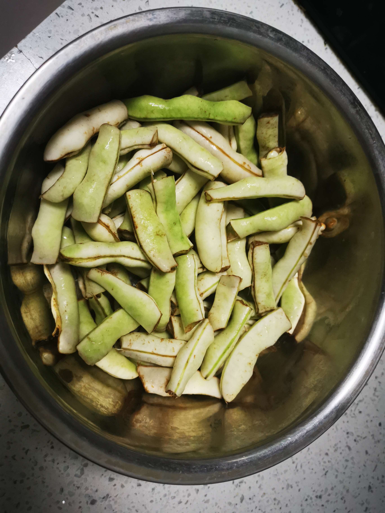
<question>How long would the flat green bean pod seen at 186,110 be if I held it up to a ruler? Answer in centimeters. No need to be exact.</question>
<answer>7</answer>
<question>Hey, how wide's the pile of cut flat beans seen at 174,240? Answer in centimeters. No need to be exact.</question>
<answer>17</answer>
